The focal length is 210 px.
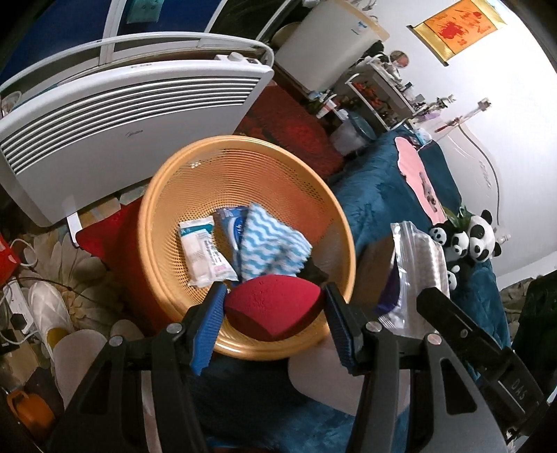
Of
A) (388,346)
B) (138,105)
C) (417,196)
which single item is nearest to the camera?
(388,346)

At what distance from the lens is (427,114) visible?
1.168 meters

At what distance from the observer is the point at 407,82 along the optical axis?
1.140 meters

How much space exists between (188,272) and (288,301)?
0.629 feet

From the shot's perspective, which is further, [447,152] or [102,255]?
[447,152]

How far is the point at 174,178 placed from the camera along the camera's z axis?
0.714ft

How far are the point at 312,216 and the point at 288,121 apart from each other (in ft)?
3.809

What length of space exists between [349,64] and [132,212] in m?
1.692

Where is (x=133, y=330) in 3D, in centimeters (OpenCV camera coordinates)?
(-42.6, 28.7, 48.3)

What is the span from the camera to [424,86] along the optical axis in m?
1.071

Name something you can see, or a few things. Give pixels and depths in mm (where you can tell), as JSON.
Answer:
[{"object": "red sponge", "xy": [273, 307], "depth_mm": 107}, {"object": "white packet", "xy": [204, 253], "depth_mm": 260}, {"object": "blue pouch", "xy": [231, 226], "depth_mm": 288}, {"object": "white panel heater", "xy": [114, 122], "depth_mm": 309}, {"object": "blue-white wavy cloth", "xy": [275, 244], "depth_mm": 287}, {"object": "orange mesh basket", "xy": [194, 188]}]

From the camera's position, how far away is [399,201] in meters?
0.645

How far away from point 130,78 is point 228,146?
26.0cm

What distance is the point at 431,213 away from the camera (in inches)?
36.71

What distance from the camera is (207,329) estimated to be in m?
0.082

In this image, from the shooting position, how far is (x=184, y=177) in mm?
237

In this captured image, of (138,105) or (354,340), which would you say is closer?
(354,340)

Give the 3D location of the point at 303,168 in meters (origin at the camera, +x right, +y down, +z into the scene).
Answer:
(0.039, -0.098, 0.310)
